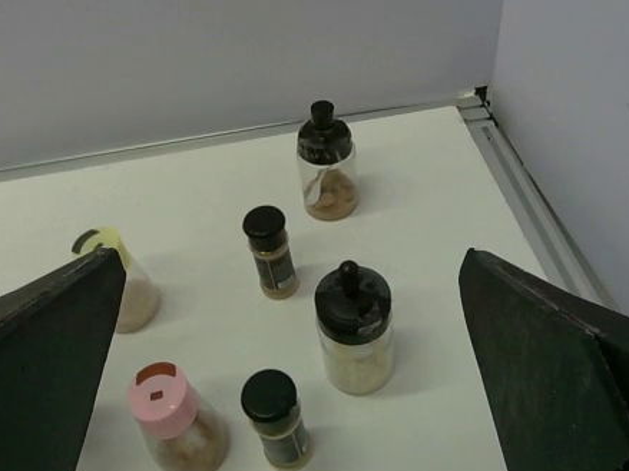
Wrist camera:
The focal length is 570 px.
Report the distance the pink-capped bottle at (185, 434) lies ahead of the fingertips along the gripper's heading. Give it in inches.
2.0 inches
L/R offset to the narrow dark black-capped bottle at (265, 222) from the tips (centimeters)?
2.2 centimeters left
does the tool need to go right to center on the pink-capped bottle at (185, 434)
No
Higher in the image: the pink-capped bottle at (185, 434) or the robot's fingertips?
The robot's fingertips
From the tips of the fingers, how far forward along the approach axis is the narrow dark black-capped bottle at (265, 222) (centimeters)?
23.4 centimeters
